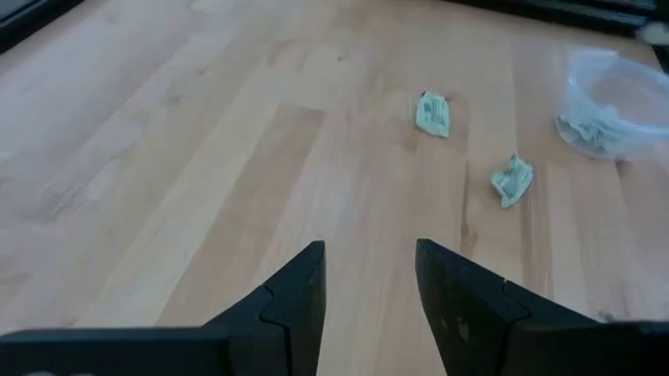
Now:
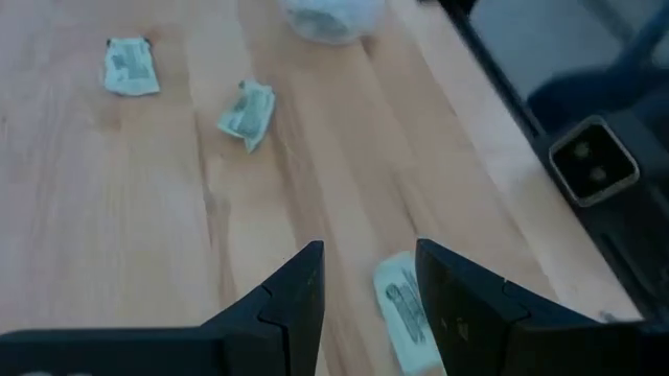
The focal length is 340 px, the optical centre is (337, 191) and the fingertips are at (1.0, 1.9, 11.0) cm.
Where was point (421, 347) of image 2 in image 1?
out of view
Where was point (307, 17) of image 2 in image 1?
[572, 128]
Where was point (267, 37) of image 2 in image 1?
[534, 130]
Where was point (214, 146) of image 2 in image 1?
[476, 192]
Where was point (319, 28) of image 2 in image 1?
[580, 140]
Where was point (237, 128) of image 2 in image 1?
[502, 187]
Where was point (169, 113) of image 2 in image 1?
[450, 155]
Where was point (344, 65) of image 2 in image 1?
[596, 174]
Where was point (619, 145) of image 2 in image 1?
out of view
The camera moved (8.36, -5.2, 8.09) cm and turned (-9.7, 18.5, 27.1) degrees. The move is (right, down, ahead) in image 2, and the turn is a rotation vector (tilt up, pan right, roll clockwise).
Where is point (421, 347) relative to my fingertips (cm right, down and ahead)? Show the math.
In image 1: out of view, so can't triangulate
Depth ~ 17.8 cm
Right of the camera = (x - centre x) * depth / focal length = (421 - 337) * 17.8 / 340 = 4.4 cm
Down from the camera = (y - centre y) * depth / focal length = (347 - 191) * 17.8 / 340 = 8.2 cm
From the fingertips = (right, down, depth) - fingertips = (4.4, 8.2, 17.8) - (1.0, 1.9, 11.0) = (3.4, 6.3, 6.8) cm
Is that point where the fingertips would close? no
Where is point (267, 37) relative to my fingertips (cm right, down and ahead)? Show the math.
In image 1: (534, 130)
Lens distortion: small
Corrected for the turn = (534, 130) rotated by (9.7, -18.5, -27.1) degrees = (359, 23)
Parallax in x = 359 - 267 = 92 px
Pixels from centre = 359 - 337 = 22 px
Depth = (focal length * move right - pixels from centre * move ahead) / parallax = (340 * 8.36 - 22 * 8.09) / 92 = (2842.4 - 177.98) / 92 = 2664.42 / 92 = 29.0 cm
Right of the camera ~ -6.0 cm
Down from the camera ~ -13.3 cm
From the fingertips = (right, down, depth) - fingertips = (-6.0, -13.3, 29.0) - (1.0, 1.9, 11.0) = (-7.0, -15.2, 18.0) cm
Is that point where the fingertips would close? no
